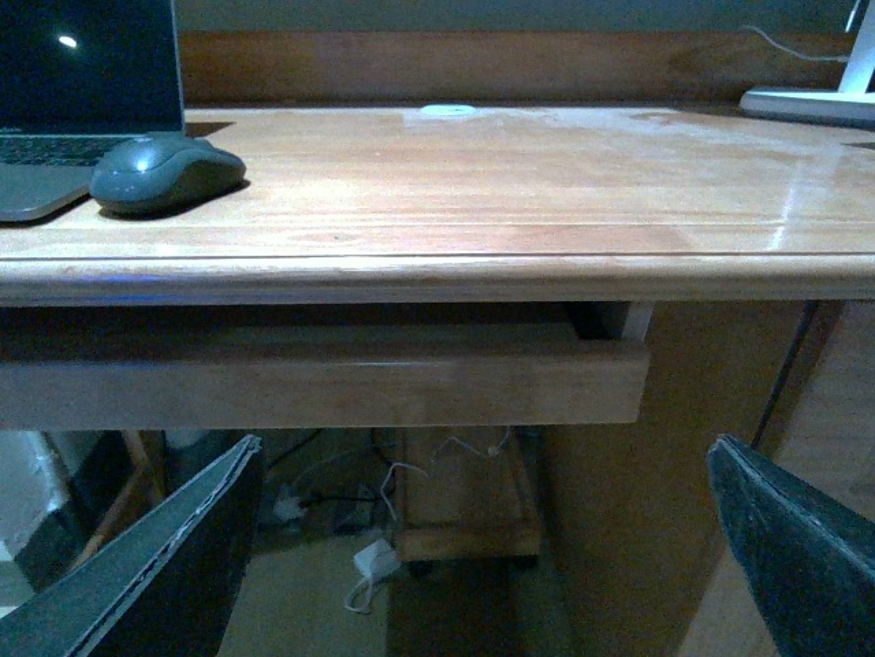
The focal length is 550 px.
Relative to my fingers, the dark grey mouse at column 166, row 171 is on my left.
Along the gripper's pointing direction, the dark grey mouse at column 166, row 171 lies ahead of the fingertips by 24.0 centimeters.
